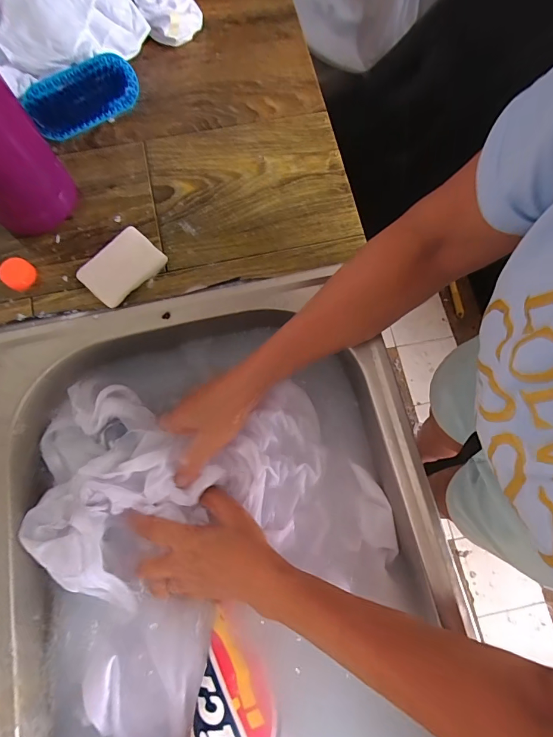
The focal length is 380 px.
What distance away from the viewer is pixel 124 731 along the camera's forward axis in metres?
0.334

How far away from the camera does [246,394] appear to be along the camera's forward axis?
36.2 centimetres

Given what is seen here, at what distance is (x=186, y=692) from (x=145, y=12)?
0.725m

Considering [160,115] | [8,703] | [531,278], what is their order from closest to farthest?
[531,278], [8,703], [160,115]

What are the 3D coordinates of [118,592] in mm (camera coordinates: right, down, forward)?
(-148, 210, 357)

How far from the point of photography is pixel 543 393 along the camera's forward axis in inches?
8.44

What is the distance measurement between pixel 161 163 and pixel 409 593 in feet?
1.714

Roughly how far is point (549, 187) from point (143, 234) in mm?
361

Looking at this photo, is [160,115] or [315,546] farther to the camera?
[160,115]

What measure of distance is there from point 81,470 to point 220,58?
0.514 m

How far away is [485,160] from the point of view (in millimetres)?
243

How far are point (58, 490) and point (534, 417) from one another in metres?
0.398

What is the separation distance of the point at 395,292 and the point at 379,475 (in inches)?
7.35

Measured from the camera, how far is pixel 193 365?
440 millimetres

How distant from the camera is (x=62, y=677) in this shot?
0.337 m

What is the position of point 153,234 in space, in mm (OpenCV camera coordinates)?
(-133, -145, 414)

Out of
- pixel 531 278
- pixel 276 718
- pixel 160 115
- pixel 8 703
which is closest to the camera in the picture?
pixel 531 278

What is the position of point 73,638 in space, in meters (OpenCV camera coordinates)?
(-0.183, 0.244, 0.345)

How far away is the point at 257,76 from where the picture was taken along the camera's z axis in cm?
47.5

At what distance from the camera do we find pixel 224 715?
331mm

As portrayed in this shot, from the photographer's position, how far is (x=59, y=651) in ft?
1.119

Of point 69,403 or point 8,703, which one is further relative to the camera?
point 69,403
